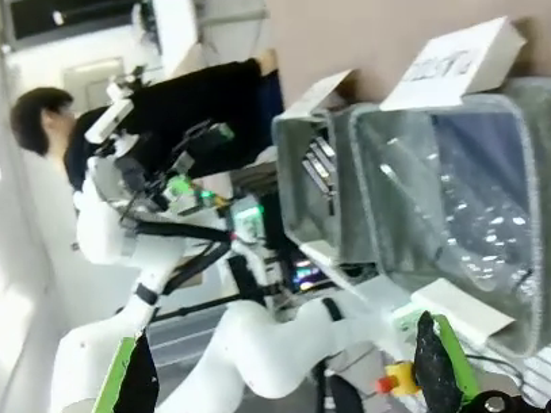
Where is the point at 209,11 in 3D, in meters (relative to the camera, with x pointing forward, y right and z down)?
(2.923, -0.410, -1.225)

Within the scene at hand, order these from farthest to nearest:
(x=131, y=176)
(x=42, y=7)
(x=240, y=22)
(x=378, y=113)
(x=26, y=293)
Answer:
1. (x=42, y=7)
2. (x=26, y=293)
3. (x=240, y=22)
4. (x=131, y=176)
5. (x=378, y=113)

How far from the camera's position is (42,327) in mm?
4294

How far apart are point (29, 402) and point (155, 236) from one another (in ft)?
11.08

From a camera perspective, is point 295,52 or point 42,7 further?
point 42,7

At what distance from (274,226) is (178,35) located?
3.240 feet

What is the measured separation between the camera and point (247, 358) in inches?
32.64

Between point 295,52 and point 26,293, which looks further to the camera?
point 26,293

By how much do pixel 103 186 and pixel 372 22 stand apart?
44.3 cm

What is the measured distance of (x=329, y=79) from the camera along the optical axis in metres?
0.78

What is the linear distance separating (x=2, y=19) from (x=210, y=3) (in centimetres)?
346.5

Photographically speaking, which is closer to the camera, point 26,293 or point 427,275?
point 427,275

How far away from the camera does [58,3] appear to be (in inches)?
197.83

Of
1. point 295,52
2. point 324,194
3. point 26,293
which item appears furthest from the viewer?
point 26,293

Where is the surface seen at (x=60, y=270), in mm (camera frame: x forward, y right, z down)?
(5201, -2433, 710)

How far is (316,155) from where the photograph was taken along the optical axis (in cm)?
83.9

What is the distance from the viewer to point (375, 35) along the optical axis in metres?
0.65

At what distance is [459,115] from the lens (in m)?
0.51

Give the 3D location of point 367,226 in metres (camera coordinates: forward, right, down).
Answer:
(0.657, 0.124, 0.027)

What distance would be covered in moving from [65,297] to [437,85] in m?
5.58

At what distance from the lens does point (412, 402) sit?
3.429 feet

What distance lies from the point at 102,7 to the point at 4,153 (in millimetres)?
2022

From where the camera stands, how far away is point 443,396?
0.12 metres
